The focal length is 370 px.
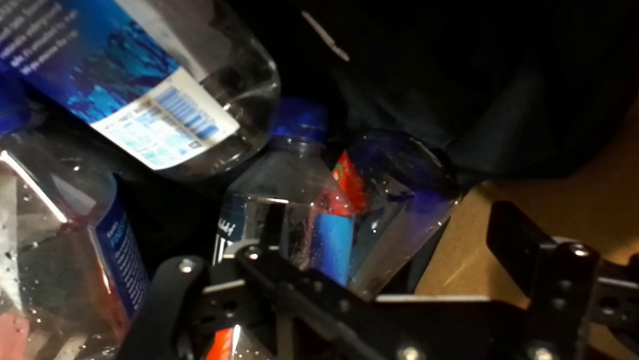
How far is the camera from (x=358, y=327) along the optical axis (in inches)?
3.07

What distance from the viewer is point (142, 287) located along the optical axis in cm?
18.5

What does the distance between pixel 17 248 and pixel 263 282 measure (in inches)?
3.79

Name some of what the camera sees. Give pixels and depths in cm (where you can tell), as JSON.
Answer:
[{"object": "capped bottle", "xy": [288, 185], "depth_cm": 17.0}, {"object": "sloping bottle", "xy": [401, 215], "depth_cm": 22.2}, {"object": "dark mass", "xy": [502, 83], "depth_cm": 16.1}, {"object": "barcoded bottle", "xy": [162, 87]}]

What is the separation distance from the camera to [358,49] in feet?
0.488

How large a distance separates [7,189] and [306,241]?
11.4cm

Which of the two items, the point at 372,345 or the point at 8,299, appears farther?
the point at 8,299

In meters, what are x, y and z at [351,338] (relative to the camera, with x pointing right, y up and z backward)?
(0.006, -0.032, -0.075)

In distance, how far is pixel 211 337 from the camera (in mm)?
113

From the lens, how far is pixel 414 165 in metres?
0.215

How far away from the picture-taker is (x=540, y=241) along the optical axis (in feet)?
0.415

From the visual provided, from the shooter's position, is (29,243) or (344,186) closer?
(29,243)

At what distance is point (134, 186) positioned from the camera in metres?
0.179

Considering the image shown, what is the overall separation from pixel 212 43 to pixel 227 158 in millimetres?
45

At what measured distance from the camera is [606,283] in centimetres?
10.8

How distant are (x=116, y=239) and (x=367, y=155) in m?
0.132

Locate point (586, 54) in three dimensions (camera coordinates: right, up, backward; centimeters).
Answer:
(10.7, 5.0, -14.9)
